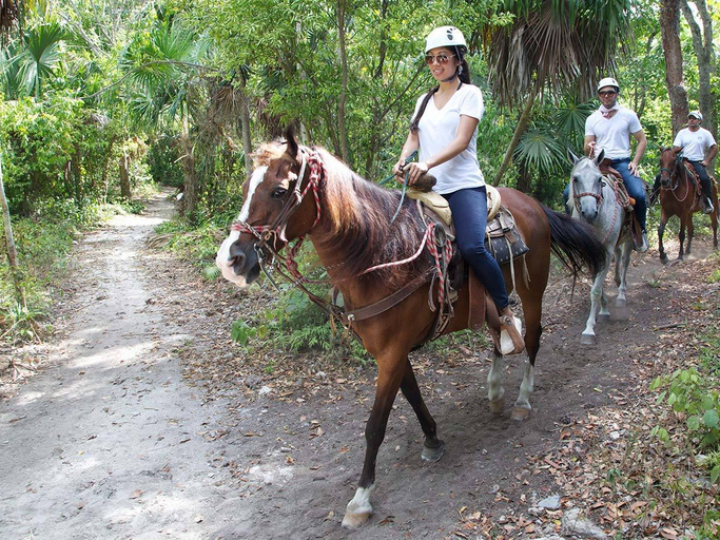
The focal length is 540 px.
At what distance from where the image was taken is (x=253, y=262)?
290cm

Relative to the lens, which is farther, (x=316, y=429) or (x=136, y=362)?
(x=136, y=362)

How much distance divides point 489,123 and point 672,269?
4020mm

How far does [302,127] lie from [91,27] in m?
16.2

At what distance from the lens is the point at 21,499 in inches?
165

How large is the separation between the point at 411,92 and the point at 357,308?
13.3 ft

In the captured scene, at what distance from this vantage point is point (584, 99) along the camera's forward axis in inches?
335

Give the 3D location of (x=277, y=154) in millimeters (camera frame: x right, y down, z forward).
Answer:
(-456, -641, 3016)

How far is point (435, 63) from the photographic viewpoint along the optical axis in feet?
12.2

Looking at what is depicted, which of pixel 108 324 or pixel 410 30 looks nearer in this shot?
pixel 410 30

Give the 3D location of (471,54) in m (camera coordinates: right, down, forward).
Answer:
(1.74, -3.36, 8.46)

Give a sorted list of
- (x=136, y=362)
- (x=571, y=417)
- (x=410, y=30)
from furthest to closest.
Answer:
(x=136, y=362) > (x=410, y=30) > (x=571, y=417)

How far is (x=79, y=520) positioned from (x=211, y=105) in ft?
38.8

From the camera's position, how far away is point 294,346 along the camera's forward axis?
250 inches

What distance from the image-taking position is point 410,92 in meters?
6.70

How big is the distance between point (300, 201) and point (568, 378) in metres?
3.66

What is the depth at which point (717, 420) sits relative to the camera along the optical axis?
3146 mm

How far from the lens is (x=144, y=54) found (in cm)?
1198

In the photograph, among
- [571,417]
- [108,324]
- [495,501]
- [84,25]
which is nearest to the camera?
[495,501]

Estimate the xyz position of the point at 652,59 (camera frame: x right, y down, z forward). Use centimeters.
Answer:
(793, -571, 1469)

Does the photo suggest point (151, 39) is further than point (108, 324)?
Yes

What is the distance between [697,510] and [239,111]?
11.8 metres

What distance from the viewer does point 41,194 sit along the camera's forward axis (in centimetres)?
1719
